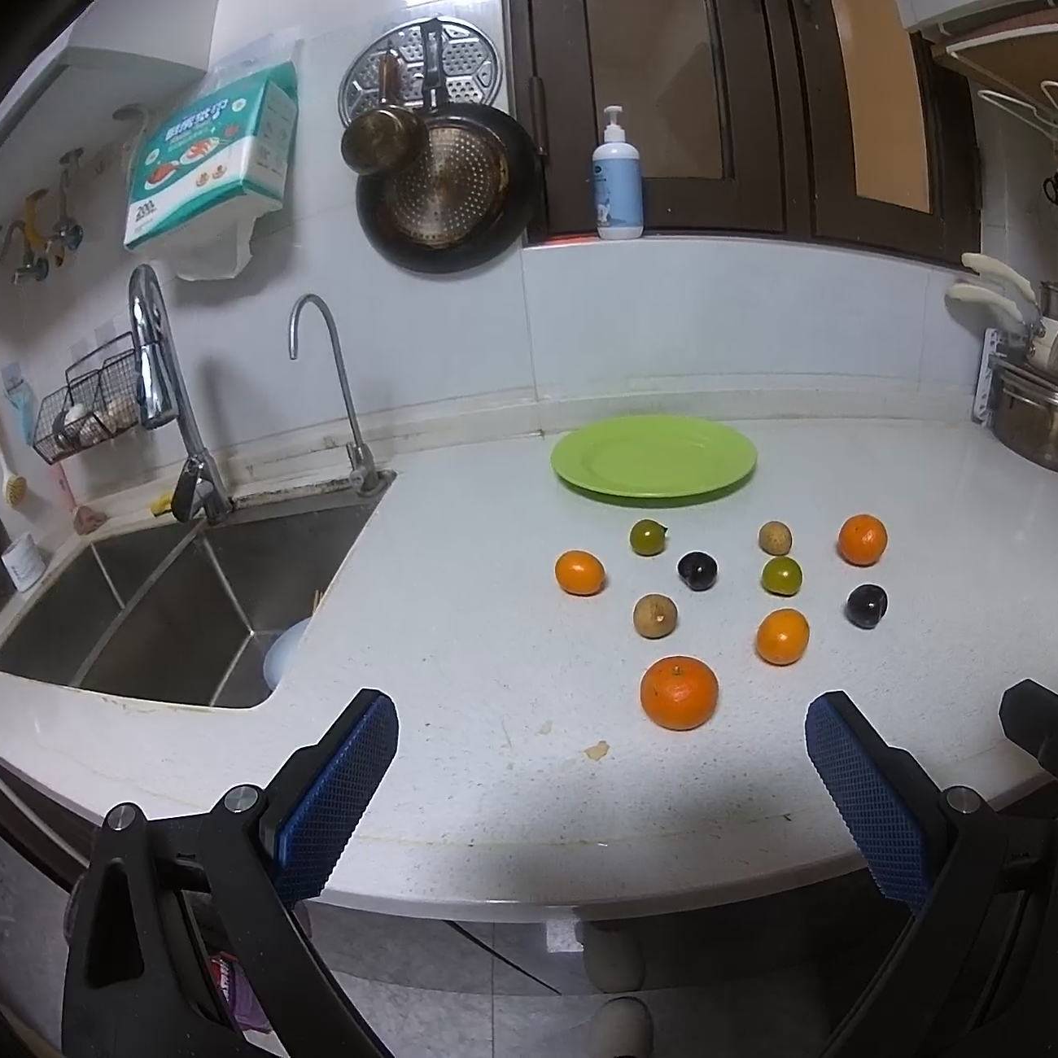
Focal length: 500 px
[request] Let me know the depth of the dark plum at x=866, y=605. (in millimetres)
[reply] 299
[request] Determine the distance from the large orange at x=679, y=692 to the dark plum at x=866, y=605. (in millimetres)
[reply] 151
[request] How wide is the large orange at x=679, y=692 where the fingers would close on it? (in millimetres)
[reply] 41
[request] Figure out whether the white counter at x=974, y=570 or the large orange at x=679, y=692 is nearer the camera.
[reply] large orange
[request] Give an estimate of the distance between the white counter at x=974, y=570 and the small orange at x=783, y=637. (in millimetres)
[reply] 231
